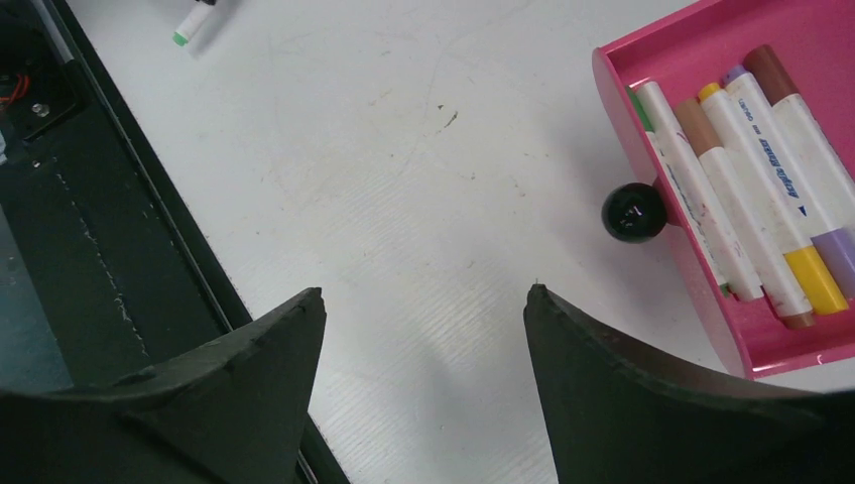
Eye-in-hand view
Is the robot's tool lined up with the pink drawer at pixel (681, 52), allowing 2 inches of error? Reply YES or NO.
NO
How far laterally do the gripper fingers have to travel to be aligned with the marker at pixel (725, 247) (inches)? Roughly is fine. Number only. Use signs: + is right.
6
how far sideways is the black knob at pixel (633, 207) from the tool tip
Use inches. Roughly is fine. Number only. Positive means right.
4
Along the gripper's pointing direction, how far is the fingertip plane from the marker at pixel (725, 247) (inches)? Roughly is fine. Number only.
2
